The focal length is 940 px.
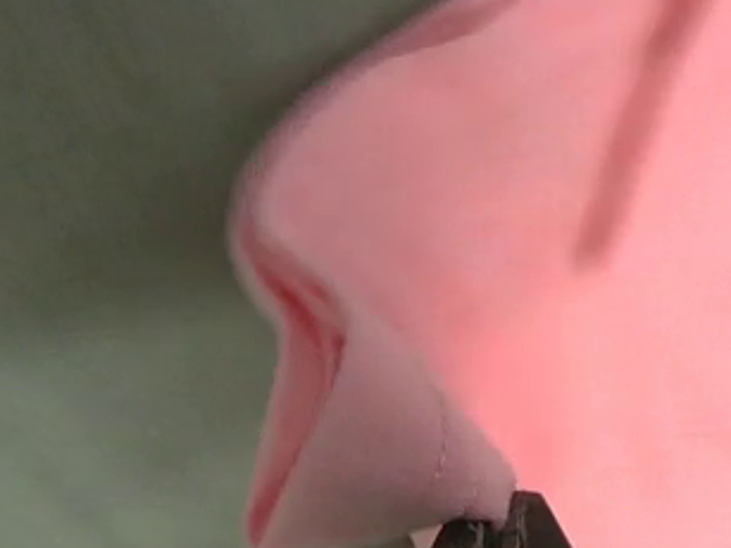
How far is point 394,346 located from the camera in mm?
176

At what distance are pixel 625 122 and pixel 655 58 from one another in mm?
15

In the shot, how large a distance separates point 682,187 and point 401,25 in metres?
0.081

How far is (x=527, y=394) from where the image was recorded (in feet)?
0.691

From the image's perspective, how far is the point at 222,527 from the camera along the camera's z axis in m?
0.188

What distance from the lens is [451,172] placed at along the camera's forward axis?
0.183 metres

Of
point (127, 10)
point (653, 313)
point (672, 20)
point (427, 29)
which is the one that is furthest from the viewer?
point (653, 313)

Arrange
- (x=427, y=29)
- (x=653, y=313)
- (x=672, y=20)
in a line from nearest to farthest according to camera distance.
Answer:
(x=427, y=29) → (x=672, y=20) → (x=653, y=313)

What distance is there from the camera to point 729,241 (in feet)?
0.734

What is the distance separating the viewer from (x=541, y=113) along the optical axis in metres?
0.187

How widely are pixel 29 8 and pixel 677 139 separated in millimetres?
130

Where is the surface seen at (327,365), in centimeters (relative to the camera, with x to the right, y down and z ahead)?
(-0.6, 1.6, 16.9)

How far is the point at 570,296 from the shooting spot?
0.206 meters

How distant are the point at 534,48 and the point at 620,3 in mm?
22

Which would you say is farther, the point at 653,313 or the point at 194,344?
the point at 653,313

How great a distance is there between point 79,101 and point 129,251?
2.5cm

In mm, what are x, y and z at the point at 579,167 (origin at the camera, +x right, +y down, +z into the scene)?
(45, -22, 196)

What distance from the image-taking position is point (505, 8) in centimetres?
17.7

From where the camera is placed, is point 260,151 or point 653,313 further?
point 653,313

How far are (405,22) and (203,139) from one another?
41 millimetres

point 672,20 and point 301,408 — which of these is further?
point 672,20

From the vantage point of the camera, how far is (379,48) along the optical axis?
0.169 m

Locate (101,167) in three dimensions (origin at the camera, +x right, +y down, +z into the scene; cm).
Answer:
(-4.0, -1.6, 15.6)
